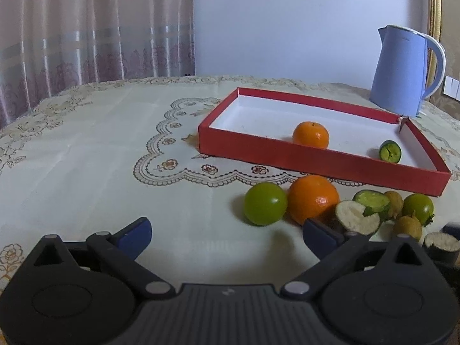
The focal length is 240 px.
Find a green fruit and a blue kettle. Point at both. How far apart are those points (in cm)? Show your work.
Green fruit: at (265, 203), depth ≈ 16.8 cm
Blue kettle: at (399, 90), depth ≈ 46.2 cm
Offset in the image plane ≈ 44.9 cm
Depth offset = 46.2 - 16.8 = 29.4 cm
Straight-line distance = √(offset in the image plane² + depth offset²) = √(44.9² + 29.4²) = 53.7 cm
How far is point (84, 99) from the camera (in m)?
0.465
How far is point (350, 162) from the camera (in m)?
0.220
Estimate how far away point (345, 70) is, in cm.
101.7
